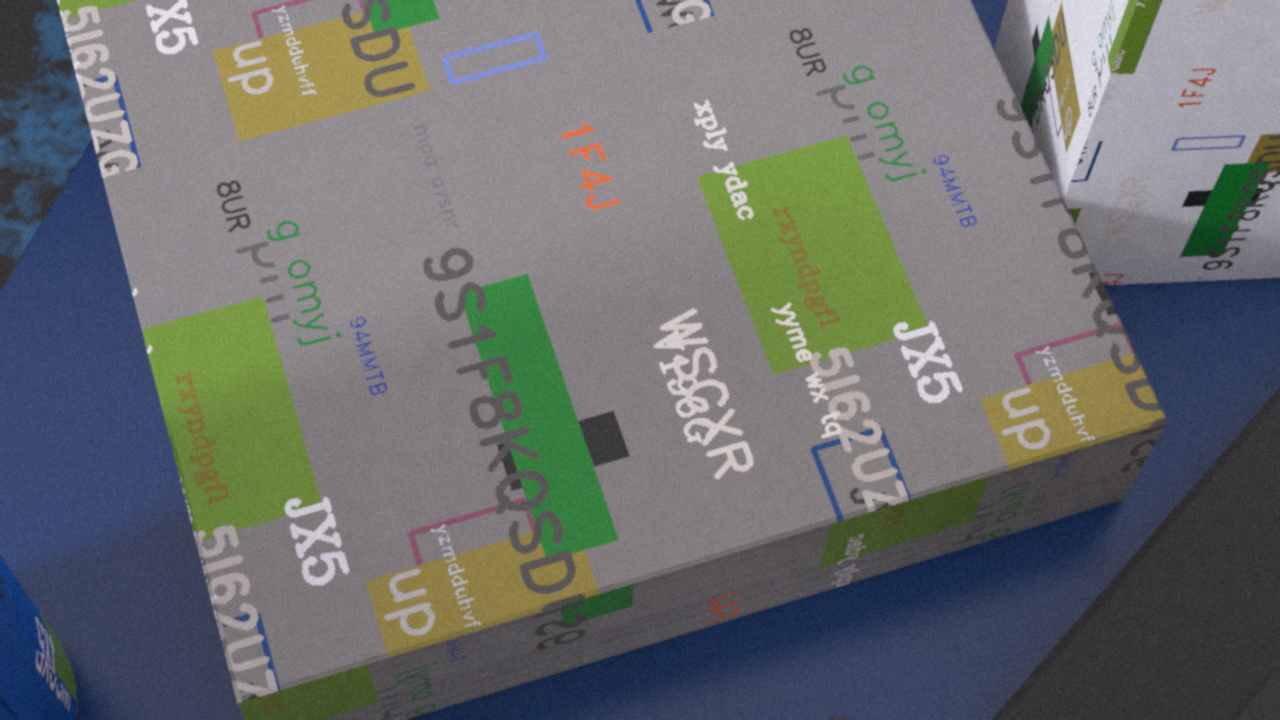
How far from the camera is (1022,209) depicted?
0.460m

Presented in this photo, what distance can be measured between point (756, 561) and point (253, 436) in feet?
0.332

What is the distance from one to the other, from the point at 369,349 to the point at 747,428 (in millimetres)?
77

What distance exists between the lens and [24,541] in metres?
0.470

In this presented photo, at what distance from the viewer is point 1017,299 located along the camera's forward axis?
1.480ft

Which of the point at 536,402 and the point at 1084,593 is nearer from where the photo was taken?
the point at 536,402

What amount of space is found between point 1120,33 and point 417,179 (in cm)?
14.5

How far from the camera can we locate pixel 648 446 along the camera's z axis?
0.436 meters

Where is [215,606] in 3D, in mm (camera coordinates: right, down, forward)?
(-80, 46, 421)

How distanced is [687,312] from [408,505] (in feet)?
0.225

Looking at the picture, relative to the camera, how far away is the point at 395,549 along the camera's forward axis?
426 mm

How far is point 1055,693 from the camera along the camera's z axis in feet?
1.465

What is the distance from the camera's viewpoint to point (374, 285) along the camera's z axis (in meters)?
0.450

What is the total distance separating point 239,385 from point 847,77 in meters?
0.143

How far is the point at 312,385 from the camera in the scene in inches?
17.34

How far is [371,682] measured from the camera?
0.427 meters

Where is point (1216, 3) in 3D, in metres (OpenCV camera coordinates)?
(0.104, -0.064, 0.401)

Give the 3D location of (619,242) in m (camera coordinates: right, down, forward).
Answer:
(-0.004, -0.024, 0.456)

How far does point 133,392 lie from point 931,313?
17.3cm
